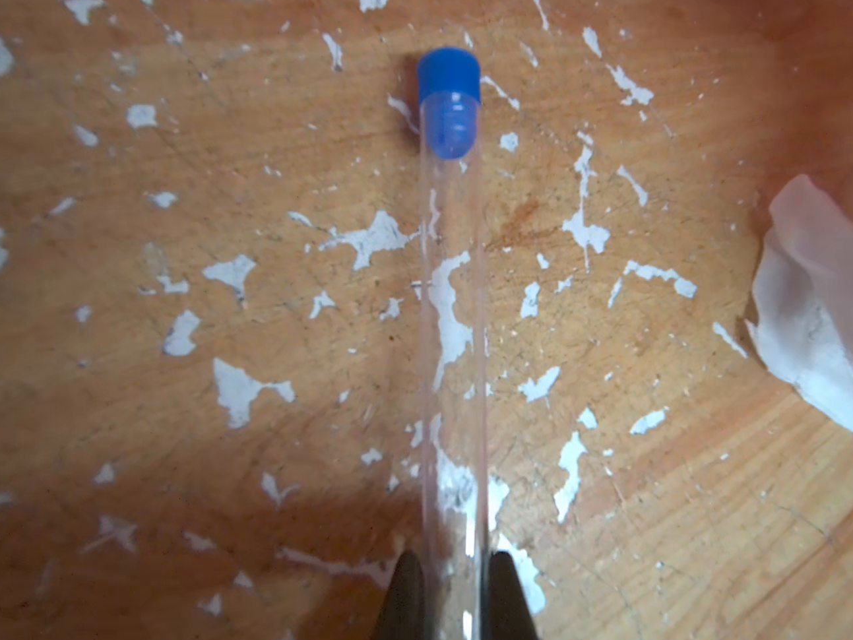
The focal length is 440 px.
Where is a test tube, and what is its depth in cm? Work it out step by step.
Location: (445, 152)
Edges: (422, 391), (485, 390)
Span in the image = sqrt((485 - 422)**2 + (391 - 390)**2) = 63 px
Actual span ~ 1.5 cm
Distance = focal length * actual span / span in the image = 440 * 1.5 / 63 = 10.5 cm
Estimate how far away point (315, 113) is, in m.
0.11
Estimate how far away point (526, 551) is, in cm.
11.6
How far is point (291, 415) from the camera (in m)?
0.10
